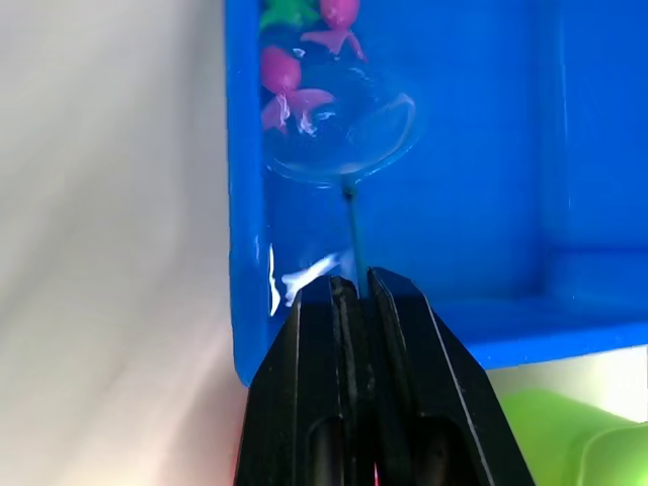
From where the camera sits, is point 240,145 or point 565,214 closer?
point 240,145

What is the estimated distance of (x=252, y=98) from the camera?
12.3cm

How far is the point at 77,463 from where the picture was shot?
0.195 m

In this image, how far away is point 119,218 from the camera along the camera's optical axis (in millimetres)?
201

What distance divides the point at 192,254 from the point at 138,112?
0.078 m

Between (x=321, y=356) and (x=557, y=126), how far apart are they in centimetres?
23.6

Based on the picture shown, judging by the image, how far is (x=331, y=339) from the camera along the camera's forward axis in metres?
0.065

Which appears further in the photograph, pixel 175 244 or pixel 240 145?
pixel 175 244

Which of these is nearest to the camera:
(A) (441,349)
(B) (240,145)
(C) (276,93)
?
(A) (441,349)

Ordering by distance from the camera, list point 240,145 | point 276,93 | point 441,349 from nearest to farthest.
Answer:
1. point 441,349
2. point 240,145
3. point 276,93

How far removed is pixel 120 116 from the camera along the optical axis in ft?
0.660

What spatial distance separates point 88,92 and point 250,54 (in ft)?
0.391

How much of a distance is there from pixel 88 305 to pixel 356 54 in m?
0.185

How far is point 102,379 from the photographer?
0.199m

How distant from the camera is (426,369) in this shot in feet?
0.198

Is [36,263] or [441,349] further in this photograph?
[36,263]

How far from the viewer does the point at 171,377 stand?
20.6 cm

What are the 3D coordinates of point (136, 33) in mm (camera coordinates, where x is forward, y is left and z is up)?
(203, 96, 106)

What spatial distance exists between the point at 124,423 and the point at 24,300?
7.8 centimetres

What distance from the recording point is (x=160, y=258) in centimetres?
20.5

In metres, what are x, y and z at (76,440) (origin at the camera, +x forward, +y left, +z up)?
(0.195, 0.122, -0.099)

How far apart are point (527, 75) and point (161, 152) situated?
218 millimetres

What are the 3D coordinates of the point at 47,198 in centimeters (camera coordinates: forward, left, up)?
(19.4, 13.6, 2.0)
